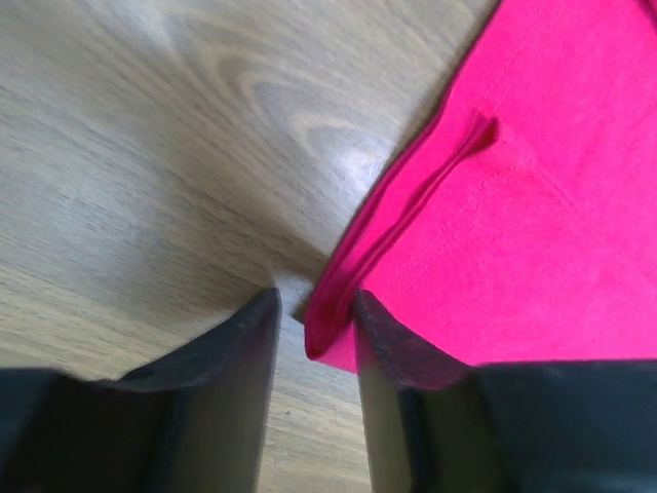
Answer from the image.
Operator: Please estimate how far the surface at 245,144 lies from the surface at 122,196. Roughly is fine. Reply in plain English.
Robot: 41 mm
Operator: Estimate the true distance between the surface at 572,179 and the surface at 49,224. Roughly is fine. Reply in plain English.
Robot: About 194 mm apart.
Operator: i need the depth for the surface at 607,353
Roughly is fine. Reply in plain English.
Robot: The surface at 607,353 sits about 215 mm away.
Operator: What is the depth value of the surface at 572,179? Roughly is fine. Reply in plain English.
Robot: Maybe 167 mm.
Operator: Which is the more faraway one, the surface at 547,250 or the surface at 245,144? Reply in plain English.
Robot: The surface at 547,250 is the more distant one.
